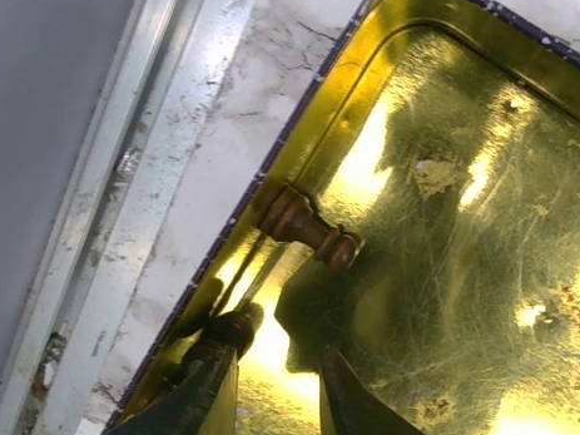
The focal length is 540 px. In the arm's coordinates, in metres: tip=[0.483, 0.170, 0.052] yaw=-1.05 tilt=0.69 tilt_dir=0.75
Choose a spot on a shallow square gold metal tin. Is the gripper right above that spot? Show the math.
Shallow square gold metal tin: at (569, 271)
Spot straight below the gripper: (297, 329)
Gap right in the picture ≈ 0.081 m
Gap up in the picture ≈ 0.022 m
Picture right, in the arm's axes = (cos(yaw), sin(yaw)) = (cos(-1.05), sin(-1.05)) = (0.498, -0.867)
Picture up, in the arm's axes = (-sin(yaw), cos(yaw)) = (0.867, 0.498)
Move = gap right · picture right + gap up · picture up = 0.081 · (0.498, -0.867) + 0.022 · (0.867, 0.498) = (0.059, -0.059) m
Goal = tip + move = (0.483, 0.170) + (0.059, -0.059) = (0.542, 0.111) m
Distance to move = √(0.059² + (-0.059)²) = 0.083 m
Lined up (within 0.02 m)? 0.083 ≥ 0.02, so no
